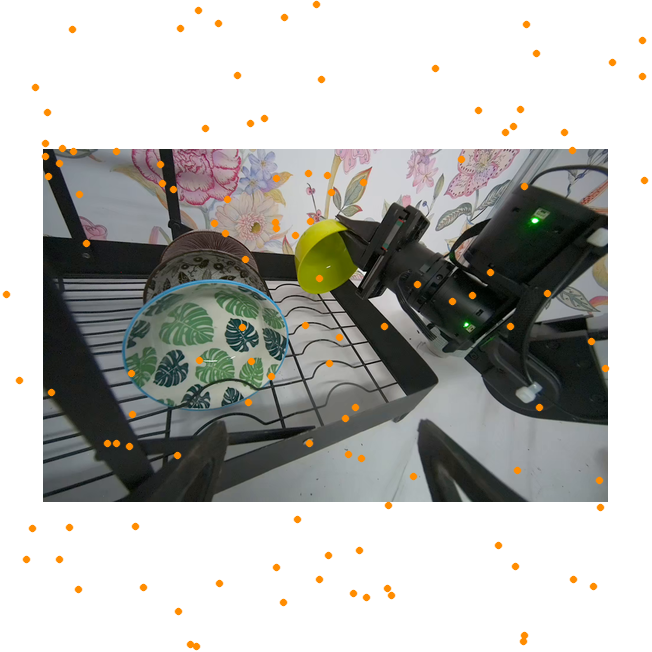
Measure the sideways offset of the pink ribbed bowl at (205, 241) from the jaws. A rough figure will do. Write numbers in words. Left by thirteen centimetres
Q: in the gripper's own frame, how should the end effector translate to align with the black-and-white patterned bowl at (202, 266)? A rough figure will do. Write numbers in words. Left by fourteen centimetres and up by four centimetres
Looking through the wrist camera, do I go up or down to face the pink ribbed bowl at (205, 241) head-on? Up
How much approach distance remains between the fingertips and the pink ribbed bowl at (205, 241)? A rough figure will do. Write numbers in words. Seventeen centimetres
